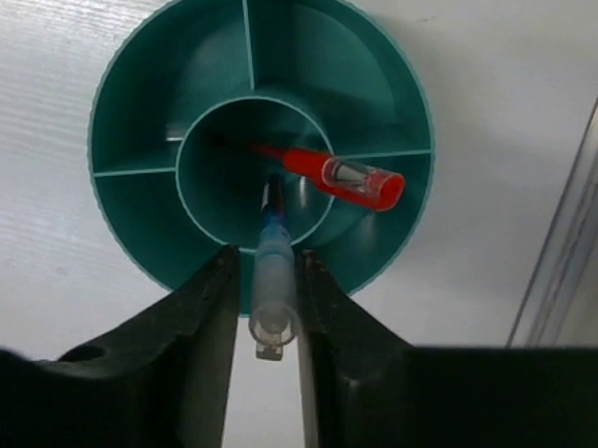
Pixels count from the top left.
(1) Is the point at 503,417 located more distant from the camera compared to the point at 87,105? Format: JSON
Solution: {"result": false}
(2) Is the point at 183,440 located more distant from the camera compared to the point at 443,204? Format: JSON
Solution: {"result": false}
(3) Is the point at 117,252 located more distant from the camera compared to the point at 148,112? Format: JSON
Solution: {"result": true}
(4) How far is the point at 347,154 from me, looking through this camera, in cm? Format: JSON
Solution: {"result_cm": 22.2}
(5) How far is the point at 87,105 from the point at 503,417, in cm? Format: JSON
Solution: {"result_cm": 31.8}
